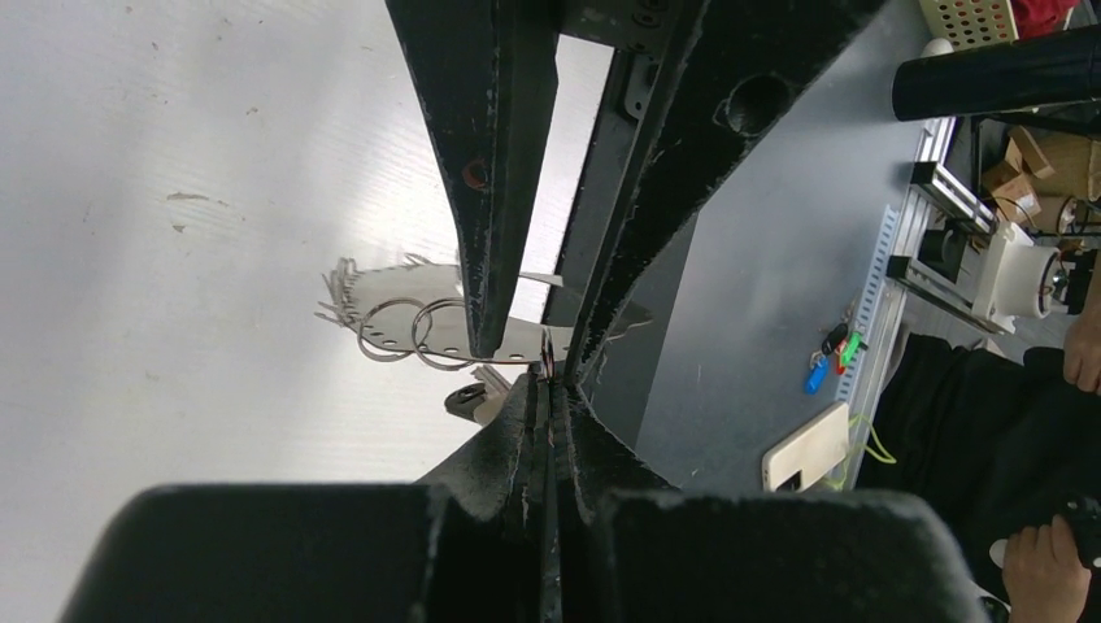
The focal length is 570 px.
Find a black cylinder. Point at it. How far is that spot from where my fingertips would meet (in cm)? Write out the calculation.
Where the fingertips would meet: pixel (552, 386), depth ≈ 14.9 cm
Black cylinder: pixel (1038, 72), depth ≈ 56.4 cm
Forward = object depth - fingertip depth = 56.4 - 14.9 = 41.5 cm
Right of the fingertips ≈ 48.8 cm
Down from the fingertips ≈ -26.6 cm
Distance = √(forward² + right² + down²) = √(41.5² + 48.8² + (-26.6)²) = 69.4 cm
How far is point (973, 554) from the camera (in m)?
0.847
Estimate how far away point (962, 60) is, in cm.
61.8
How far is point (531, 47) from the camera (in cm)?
9.5
